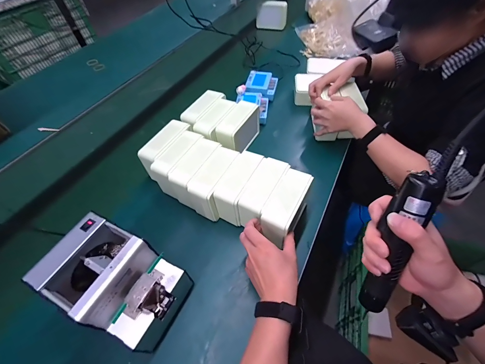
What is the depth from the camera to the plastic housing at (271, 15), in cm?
117.1
